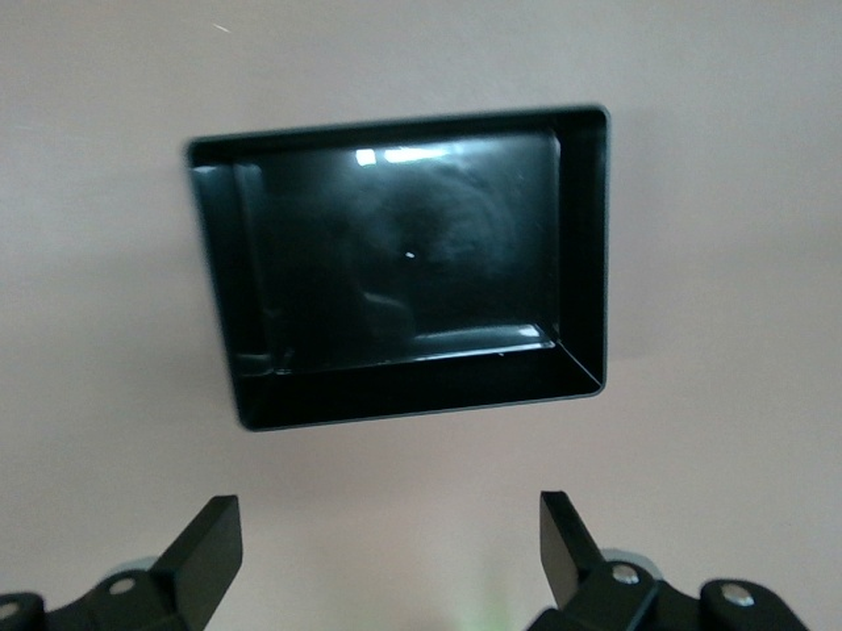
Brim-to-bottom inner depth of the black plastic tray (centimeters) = 9 centimeters
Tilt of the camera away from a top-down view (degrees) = 16 deg
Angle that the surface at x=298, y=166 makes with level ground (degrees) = 5 deg
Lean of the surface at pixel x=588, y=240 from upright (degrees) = 6 deg
